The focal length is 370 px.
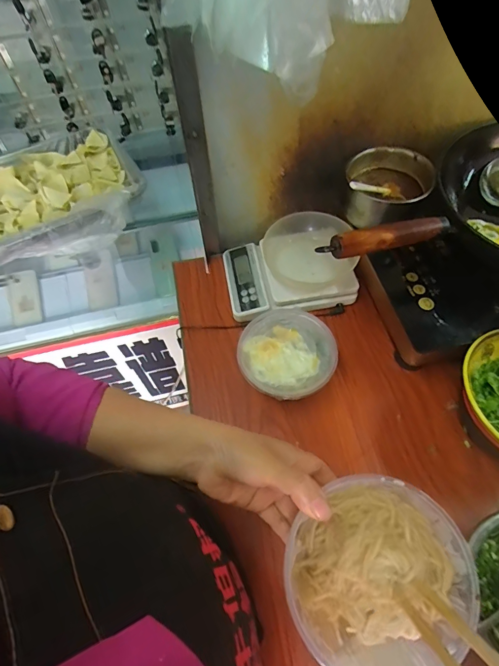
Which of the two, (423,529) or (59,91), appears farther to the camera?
(59,91)

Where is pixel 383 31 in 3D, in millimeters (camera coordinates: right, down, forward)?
(172, -387, 481)

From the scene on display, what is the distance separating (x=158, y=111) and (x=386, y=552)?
0.987 m

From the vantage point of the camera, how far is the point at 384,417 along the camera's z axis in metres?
0.556

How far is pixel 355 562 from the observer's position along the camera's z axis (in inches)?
11.05

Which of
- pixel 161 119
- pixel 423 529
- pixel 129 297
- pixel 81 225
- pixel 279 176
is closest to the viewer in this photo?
pixel 423 529

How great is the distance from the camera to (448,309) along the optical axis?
1.781ft

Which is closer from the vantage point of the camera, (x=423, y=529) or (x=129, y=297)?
(x=423, y=529)

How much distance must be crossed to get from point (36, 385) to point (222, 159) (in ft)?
1.464

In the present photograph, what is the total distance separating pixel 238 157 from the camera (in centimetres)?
60.7

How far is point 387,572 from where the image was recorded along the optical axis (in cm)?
26.7

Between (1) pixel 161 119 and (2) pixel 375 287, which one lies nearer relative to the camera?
(2) pixel 375 287

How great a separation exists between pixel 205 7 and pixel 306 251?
40.5 cm

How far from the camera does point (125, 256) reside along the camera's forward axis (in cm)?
105.8

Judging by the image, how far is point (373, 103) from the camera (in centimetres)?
55.8

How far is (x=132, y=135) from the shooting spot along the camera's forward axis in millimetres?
932

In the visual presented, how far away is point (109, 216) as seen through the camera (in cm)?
70.6

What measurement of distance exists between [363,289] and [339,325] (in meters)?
0.075

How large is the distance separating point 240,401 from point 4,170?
2.377 ft

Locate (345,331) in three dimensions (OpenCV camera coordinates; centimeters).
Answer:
(16.9, -0.3, 65.5)

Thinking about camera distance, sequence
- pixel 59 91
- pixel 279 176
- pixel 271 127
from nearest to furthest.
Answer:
pixel 271 127 → pixel 279 176 → pixel 59 91

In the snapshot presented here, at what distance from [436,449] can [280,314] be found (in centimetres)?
29.8

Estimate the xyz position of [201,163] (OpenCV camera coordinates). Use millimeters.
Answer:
(-77, -272, 599)
